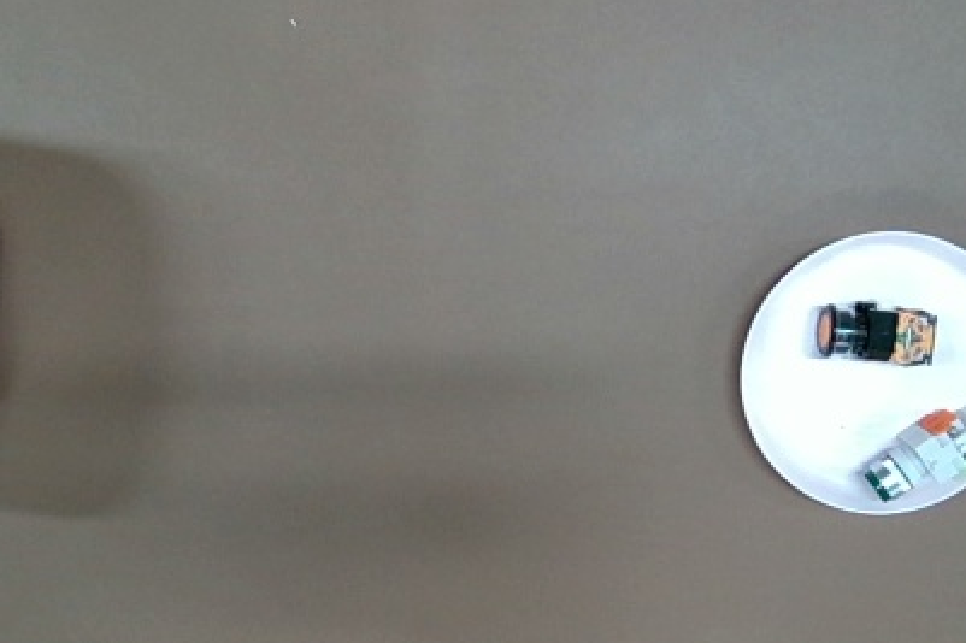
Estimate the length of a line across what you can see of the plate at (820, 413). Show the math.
Real size ≈ 18.3 cm
Edge pixels: (886, 232), (886, 514)
Size in pixels = 514 - 232 = 282 px
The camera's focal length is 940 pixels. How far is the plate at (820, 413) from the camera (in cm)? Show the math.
Depth = focal length × real size / size in pixels = 940 × 18.3 / 282 = 61.0 cm
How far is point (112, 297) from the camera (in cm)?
63.7
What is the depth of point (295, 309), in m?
0.631
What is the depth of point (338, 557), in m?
0.657
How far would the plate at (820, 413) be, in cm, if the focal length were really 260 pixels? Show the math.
Depth = focal length × real size / size in pixels = 260 × 18.3 / 282 = 16.9 cm
